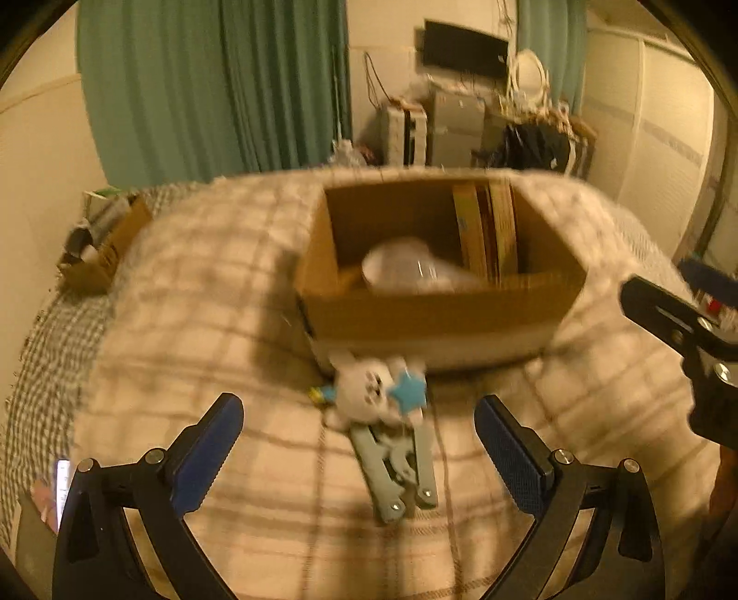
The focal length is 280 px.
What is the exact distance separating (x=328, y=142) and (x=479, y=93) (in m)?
1.354

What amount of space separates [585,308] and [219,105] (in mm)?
2242

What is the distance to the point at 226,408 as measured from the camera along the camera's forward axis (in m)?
0.090

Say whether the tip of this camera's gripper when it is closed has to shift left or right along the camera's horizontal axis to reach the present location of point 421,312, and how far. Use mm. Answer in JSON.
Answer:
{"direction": "right", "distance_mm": 41}

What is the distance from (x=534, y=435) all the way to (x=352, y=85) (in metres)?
2.418

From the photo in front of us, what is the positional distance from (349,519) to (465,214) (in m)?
0.298

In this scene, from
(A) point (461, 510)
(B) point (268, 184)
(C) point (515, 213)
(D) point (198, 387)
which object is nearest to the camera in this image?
(A) point (461, 510)

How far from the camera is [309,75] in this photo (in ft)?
5.211

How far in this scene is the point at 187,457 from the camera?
0.201 feet

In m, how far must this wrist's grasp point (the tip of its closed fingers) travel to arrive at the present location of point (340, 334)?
0.068

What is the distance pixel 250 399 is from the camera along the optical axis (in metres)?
0.182

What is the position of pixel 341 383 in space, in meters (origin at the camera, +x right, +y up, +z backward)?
(-0.011, -0.046, -0.188)

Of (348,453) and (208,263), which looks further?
(208,263)

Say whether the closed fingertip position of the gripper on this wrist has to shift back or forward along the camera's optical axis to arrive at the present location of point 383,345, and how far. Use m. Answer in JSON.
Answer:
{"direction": "forward", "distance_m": 0.069}

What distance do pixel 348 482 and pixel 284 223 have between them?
1.086 ft

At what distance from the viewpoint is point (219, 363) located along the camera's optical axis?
197 mm

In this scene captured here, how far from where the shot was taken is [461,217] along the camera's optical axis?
11.46 inches

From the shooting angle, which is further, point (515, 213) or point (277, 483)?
point (515, 213)

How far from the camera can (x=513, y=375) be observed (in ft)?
0.738

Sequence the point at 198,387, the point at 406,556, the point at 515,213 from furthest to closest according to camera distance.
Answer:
the point at 515,213 → the point at 198,387 → the point at 406,556

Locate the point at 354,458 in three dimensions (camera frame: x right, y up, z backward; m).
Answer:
(-0.002, -0.094, -0.170)

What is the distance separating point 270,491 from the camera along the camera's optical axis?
0.129 meters

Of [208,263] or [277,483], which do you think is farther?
[208,263]

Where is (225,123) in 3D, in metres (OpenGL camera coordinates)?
(-0.971, 1.407, -1.567)

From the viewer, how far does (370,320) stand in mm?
183

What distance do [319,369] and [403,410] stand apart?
0.292 feet

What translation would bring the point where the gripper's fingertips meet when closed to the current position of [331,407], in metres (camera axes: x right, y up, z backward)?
(-0.019, -0.032, -0.069)
